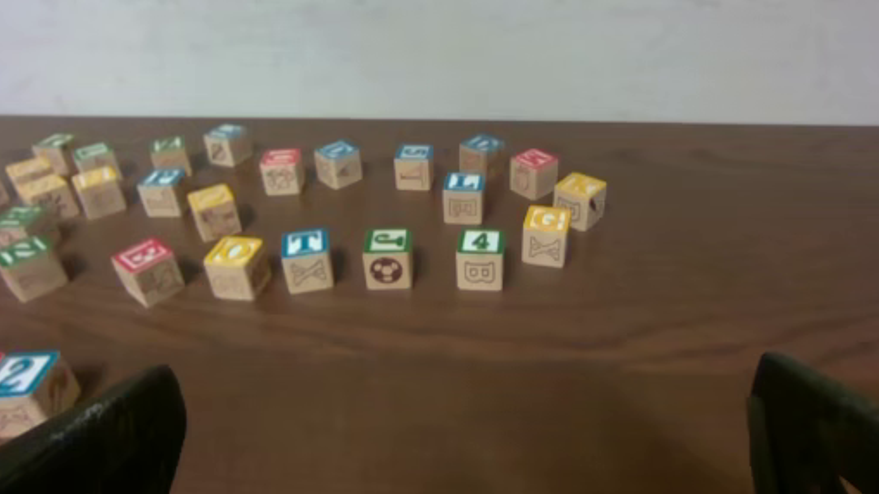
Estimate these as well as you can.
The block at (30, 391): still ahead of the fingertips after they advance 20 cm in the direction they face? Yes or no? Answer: No.
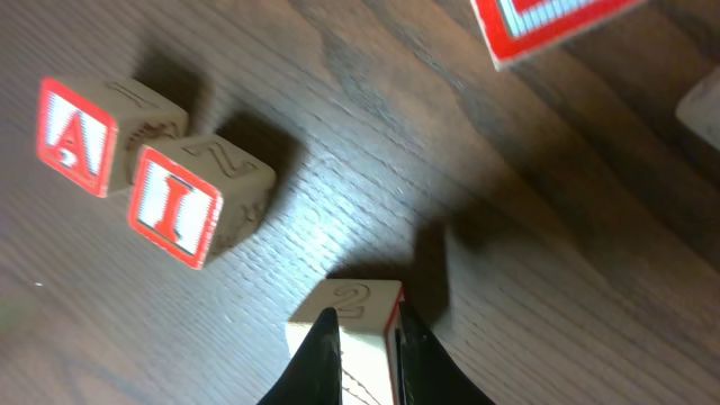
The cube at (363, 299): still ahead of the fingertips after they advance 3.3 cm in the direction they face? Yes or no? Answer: No.
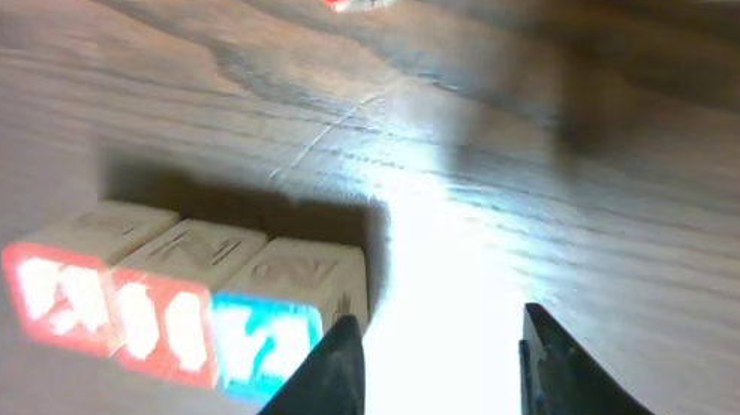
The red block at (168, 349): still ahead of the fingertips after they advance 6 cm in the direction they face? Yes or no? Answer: No.
